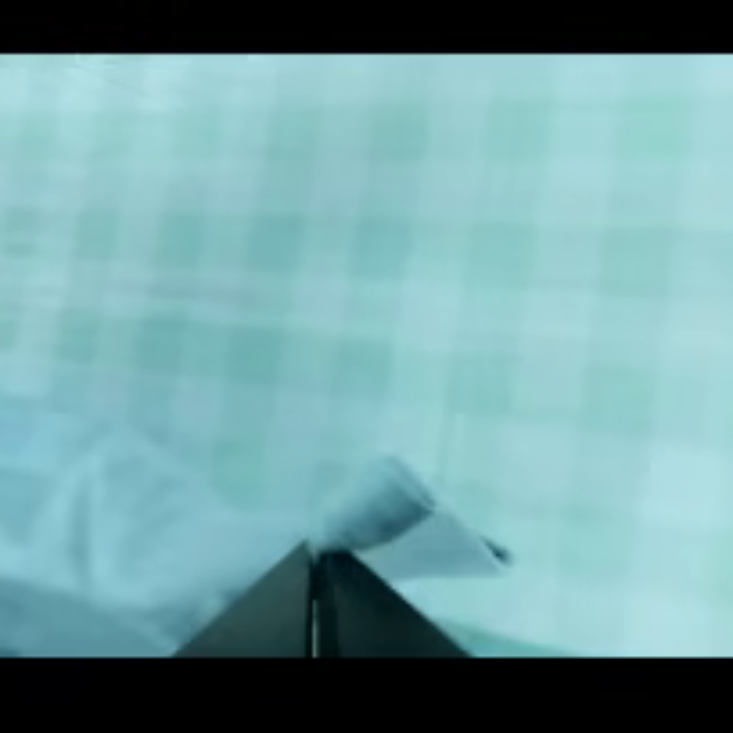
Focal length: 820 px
[request] Range to the spot at (x=652, y=310) in mm? Just the number.
[reply] 470
[request] Of the spot at (x=310, y=609) and the spot at (x=113, y=551), which is a longer way from the camera?
[reply] spot at (x=113, y=551)
[request] Which of the two, the spot at (x=167, y=346) or the spot at (x=605, y=256), is further from the camera?
[reply] spot at (x=167, y=346)
[request] Range to the spot at (x=644, y=253) in mm? Just the number.
[reply] 478
[request] If you stretched a string from the spot at (x=652, y=310) straight to the spot at (x=310, y=609), how long would it be in mm? Just the number.
[reply] 358
[request] Work out how far the spot at (x=551, y=400) is from the camera's viewpoint. In mm, please. Just the number.
[reply] 478
[request] Let me check the distance from the spot at (x=167, y=346) to the spot at (x=551, y=400). In mm, please. Just the number.
[reply] 270
